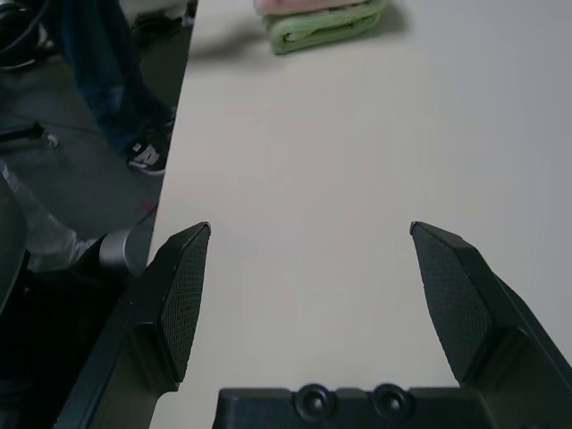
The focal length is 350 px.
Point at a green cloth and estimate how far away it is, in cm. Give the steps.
Location: (300, 30)
Opposite edges: (269, 35), (378, 18)
Size in the image = √((378 − 269)² + (35 − 18)²) = 110 px
Real size ≈ 14.2 cm
Depth = focal length × real size / size in the image = 350 × 14.2 / 110 = 45.2 cm
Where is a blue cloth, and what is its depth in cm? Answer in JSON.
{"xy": [88, 30], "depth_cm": 100.4}
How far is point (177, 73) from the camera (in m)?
1.75
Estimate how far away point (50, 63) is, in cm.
211.6
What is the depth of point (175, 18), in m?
2.01
